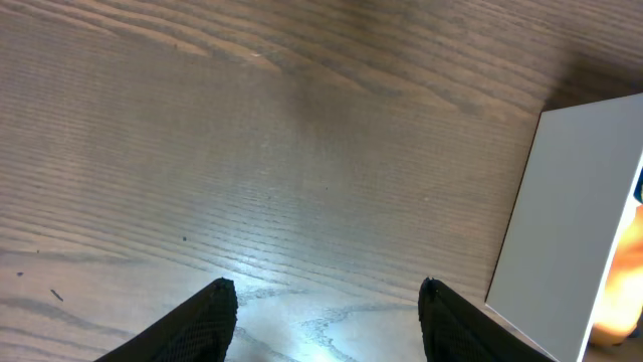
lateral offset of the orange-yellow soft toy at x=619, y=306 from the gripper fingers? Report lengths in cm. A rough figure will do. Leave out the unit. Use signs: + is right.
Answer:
26
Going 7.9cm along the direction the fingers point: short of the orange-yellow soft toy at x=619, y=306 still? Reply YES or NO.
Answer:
YES
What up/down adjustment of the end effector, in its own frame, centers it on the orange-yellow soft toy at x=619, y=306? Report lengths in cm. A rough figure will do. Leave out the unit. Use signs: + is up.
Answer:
-15
